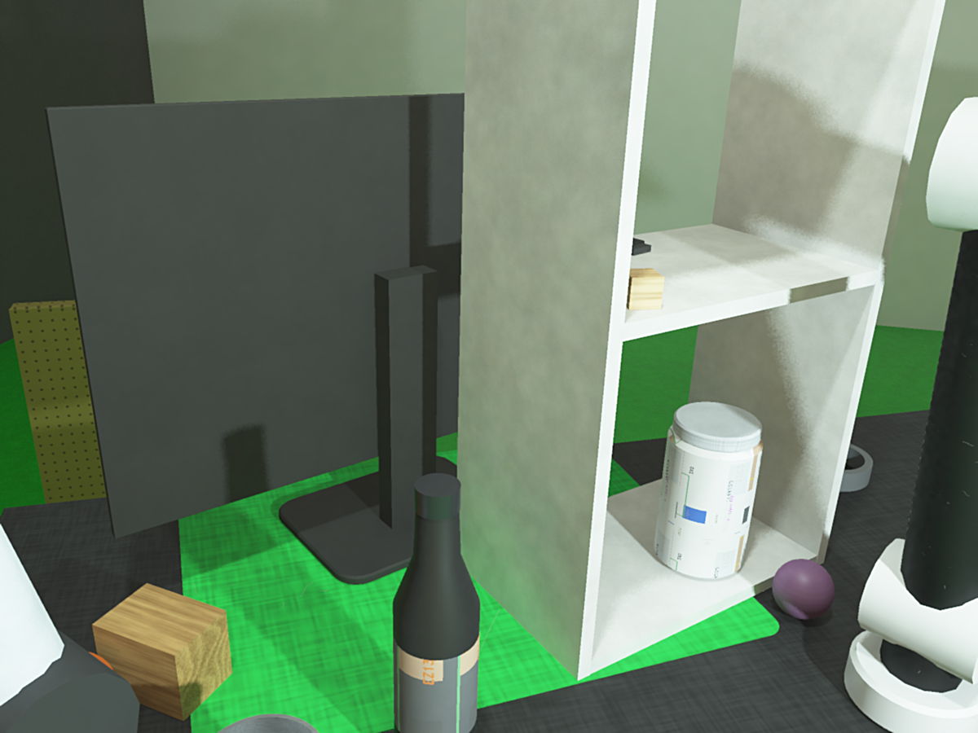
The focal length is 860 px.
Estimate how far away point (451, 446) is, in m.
2.683
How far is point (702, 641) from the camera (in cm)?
76.4
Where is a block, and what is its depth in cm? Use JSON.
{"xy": [645, 289], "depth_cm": 62.5}
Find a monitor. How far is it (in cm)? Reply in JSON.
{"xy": [269, 306], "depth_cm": 75.4}
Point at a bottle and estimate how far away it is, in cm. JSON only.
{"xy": [436, 620], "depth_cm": 55.9}
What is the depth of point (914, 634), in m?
0.649
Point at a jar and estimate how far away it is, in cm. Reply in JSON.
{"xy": [707, 489], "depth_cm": 78.4}
